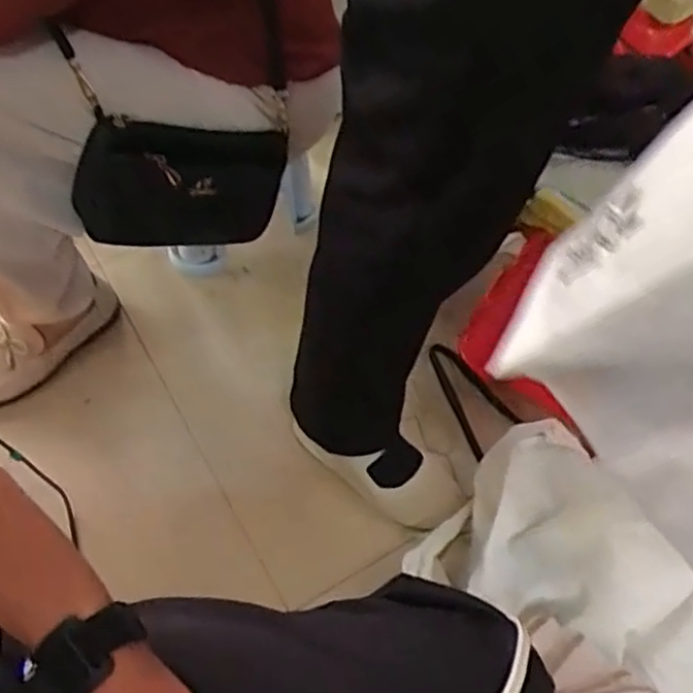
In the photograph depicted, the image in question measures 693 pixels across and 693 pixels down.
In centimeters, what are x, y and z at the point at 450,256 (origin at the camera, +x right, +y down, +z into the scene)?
(8.2, -7.2, 56.4)

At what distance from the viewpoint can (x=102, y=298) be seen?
994 millimetres

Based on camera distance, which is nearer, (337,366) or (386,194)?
(386,194)

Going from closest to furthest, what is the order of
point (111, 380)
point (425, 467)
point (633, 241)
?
point (633, 241) < point (425, 467) < point (111, 380)

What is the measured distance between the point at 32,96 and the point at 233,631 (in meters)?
0.50

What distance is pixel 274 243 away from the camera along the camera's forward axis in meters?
1.09

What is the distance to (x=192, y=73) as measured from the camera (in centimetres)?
78.1

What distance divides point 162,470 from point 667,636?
642 mm

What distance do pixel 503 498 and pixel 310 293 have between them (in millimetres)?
333

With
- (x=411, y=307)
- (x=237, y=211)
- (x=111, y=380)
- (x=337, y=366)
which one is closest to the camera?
(x=411, y=307)

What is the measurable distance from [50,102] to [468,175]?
16.16 inches

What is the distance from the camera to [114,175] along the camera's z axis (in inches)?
29.71

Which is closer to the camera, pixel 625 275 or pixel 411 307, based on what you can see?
pixel 625 275

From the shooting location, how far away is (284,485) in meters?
0.94

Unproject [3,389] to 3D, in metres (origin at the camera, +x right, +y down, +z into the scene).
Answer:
(-0.435, 0.054, 0.900)

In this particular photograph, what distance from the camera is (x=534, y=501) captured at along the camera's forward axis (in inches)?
31.33

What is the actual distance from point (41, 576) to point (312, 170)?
31.60 inches

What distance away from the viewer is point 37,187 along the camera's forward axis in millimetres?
734

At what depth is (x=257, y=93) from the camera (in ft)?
2.65

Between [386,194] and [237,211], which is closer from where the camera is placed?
[386,194]

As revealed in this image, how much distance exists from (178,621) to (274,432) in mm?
507

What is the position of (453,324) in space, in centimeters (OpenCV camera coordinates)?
(16.1, -3.3, 107.2)

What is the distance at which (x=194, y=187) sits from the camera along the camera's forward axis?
773 millimetres
